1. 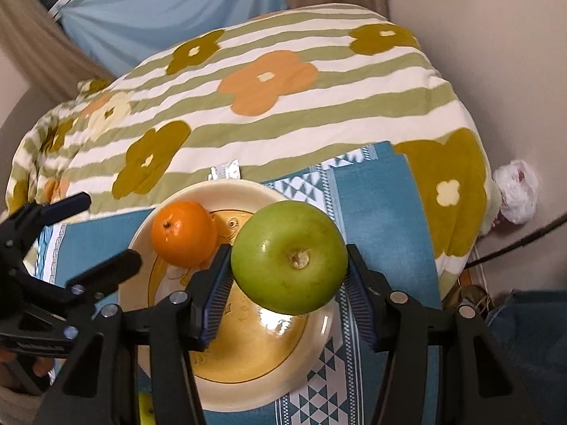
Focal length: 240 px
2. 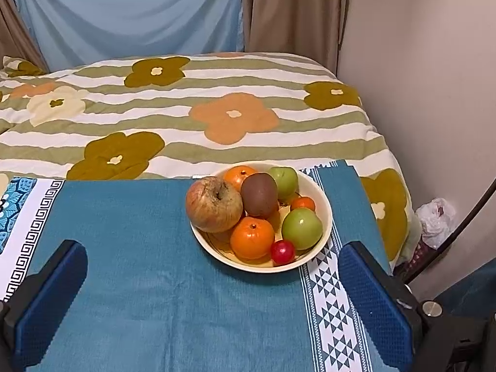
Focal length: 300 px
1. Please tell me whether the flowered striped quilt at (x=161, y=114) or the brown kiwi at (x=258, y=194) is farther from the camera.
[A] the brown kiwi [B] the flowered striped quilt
B
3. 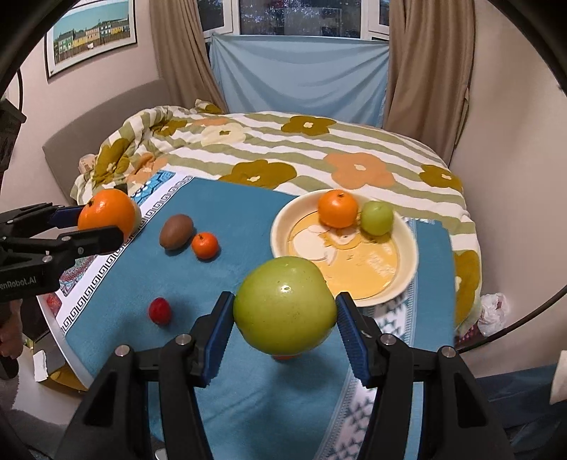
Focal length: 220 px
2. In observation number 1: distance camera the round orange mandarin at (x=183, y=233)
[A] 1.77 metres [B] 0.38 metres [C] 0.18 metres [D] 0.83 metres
C
